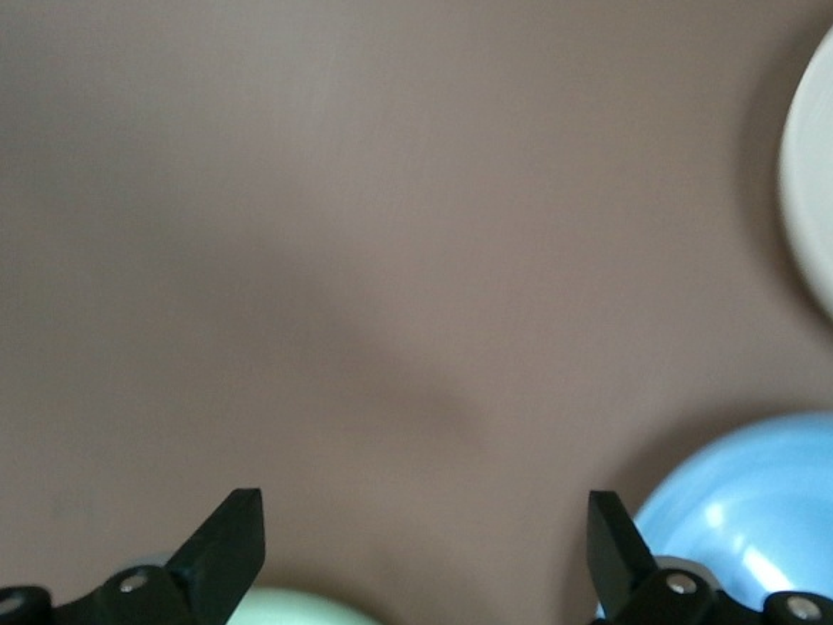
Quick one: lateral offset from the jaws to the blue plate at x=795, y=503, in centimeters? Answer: Right 16.0 centimeters.
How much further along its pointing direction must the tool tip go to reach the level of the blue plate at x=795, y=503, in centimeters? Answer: 7.9 centimeters.
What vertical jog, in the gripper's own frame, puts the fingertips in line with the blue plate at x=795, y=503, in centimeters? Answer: Down 3.0 centimeters.
